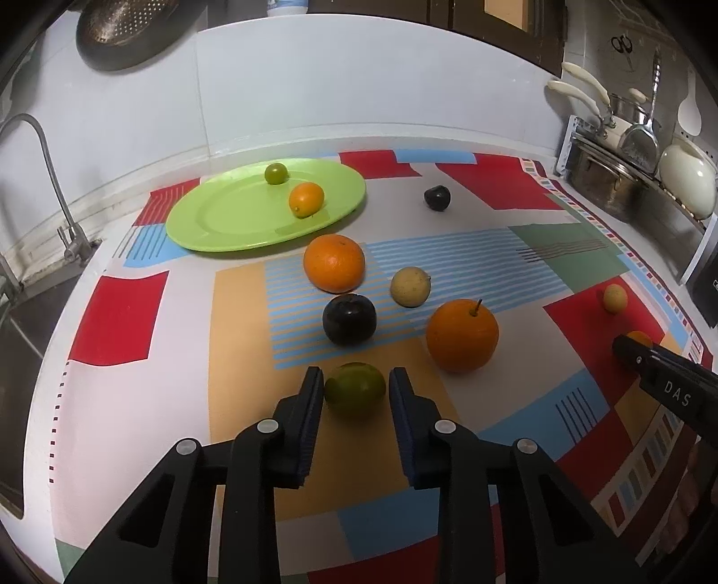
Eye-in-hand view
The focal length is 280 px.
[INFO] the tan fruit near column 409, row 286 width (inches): 1
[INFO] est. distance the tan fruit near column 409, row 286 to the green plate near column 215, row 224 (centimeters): 21
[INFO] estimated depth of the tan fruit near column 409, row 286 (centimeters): 17
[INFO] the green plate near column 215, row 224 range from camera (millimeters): 248
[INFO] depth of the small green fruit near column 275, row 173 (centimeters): 30
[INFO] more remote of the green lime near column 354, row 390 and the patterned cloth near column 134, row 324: patterned cloth
